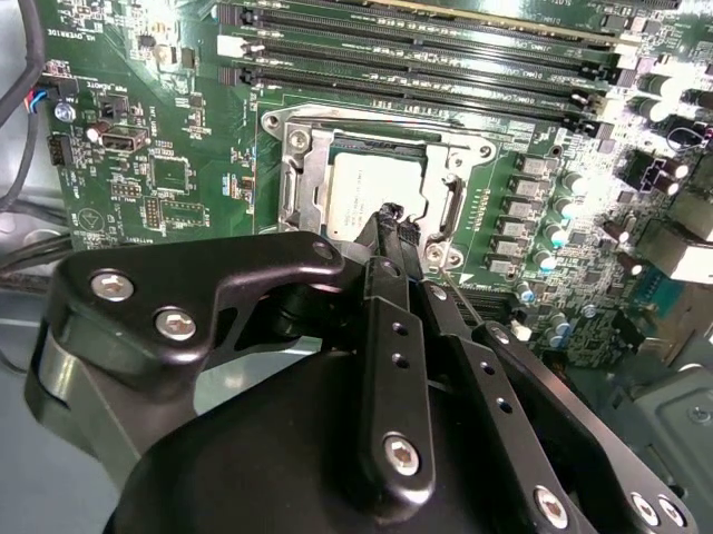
the cpu located at <362, 189> camera distance: 19.6 cm
the surface at <88, 172> depth (from camera): 19.9 cm
measured distance the cpu located at <362, 189> to the surface at <213, 204>: 7.1 cm
d_depth(the surface at <82, 81>, the surface at <304, 408>): 10.6 cm
